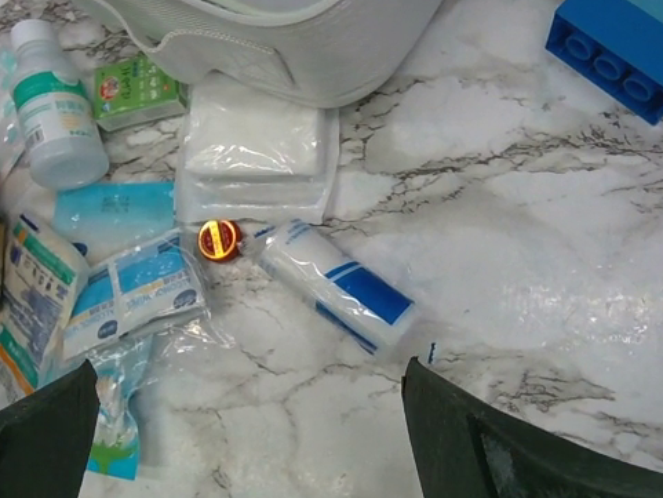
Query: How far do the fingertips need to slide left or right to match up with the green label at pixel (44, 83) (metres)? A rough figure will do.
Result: left: 0.12 m
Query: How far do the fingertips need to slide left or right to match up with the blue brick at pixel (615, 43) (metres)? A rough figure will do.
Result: right: 0.15 m
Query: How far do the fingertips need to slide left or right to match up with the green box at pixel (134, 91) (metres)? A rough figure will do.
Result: left: 0.07 m
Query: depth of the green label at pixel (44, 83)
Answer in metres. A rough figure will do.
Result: 0.31 m
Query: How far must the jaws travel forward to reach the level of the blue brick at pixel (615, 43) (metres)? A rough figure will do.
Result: 0.15 m
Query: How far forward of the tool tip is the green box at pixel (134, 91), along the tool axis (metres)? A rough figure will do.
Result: 0.23 m
